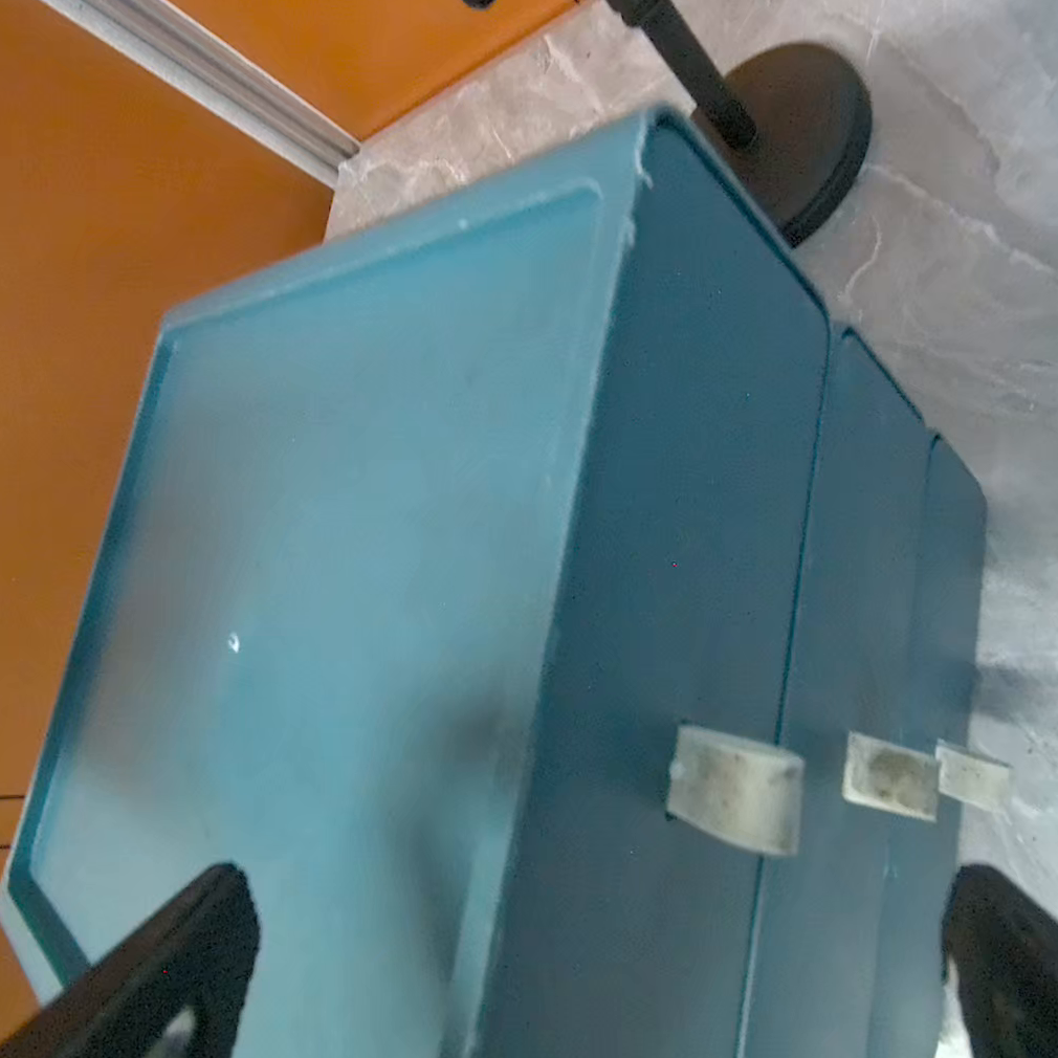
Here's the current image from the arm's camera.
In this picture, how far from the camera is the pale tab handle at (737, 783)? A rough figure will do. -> It's roughly 0.10m from the lens.
